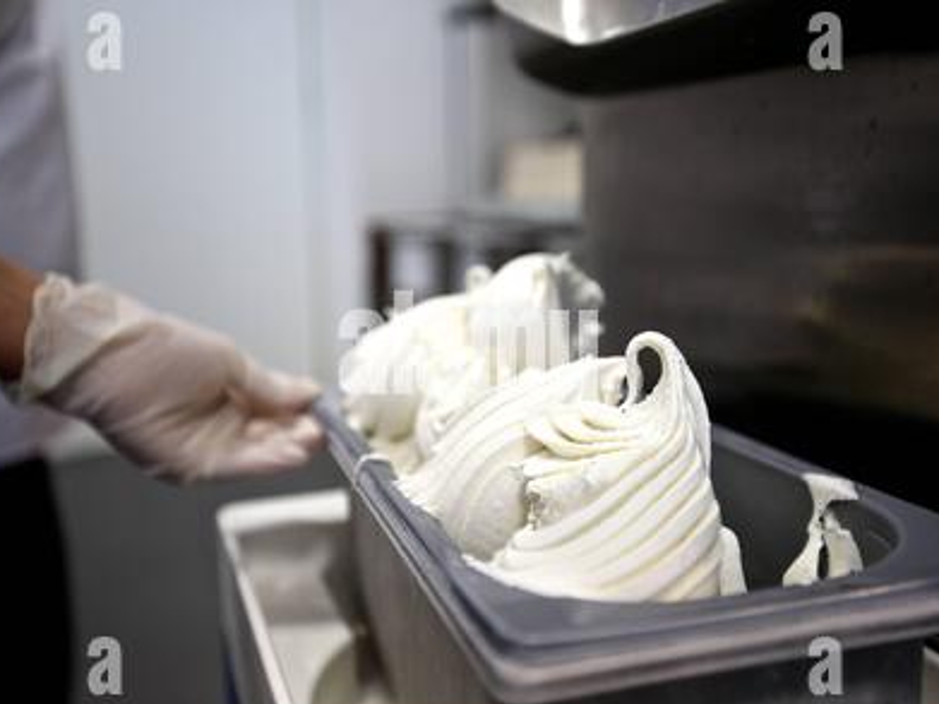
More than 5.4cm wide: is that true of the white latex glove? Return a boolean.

True

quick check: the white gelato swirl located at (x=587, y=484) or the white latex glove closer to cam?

The white gelato swirl.

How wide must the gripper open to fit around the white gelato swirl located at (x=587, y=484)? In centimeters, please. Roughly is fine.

About 12cm.

